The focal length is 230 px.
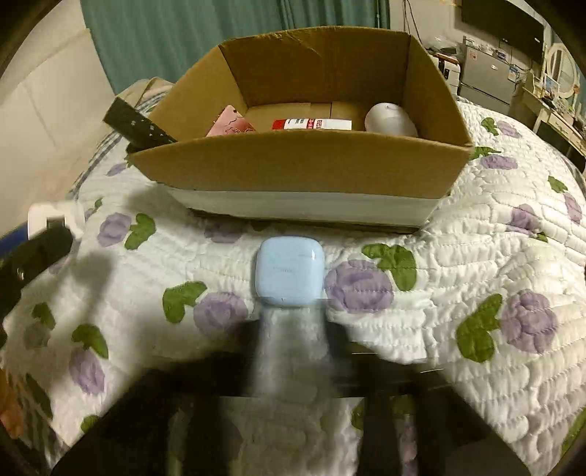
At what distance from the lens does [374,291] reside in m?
0.140

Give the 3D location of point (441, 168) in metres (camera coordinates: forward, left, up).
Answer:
(0.088, -0.072, 0.038)

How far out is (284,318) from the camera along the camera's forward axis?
14.6cm

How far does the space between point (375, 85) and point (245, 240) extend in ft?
0.750

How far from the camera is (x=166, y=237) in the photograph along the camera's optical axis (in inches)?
7.42

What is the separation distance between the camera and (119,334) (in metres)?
0.133

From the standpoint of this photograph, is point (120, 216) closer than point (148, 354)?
No

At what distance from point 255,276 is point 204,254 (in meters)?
0.059

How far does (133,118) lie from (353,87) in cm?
23.4

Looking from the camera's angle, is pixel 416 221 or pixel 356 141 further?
pixel 416 221

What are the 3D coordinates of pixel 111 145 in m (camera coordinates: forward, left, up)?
(0.304, 0.355, 0.198)

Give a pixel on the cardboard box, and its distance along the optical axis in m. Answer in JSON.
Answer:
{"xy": [304, 165], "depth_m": 0.110}

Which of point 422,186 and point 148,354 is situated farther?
point 148,354

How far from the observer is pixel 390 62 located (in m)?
0.166

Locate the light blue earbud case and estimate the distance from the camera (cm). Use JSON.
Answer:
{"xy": [289, 271], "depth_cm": 14.8}

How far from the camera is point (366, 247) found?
160 mm

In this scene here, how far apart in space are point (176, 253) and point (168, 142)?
0.097 metres

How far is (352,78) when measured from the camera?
0.201m

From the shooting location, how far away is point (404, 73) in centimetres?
17.2

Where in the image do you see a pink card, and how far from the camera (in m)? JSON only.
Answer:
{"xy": [231, 123], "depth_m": 0.179}
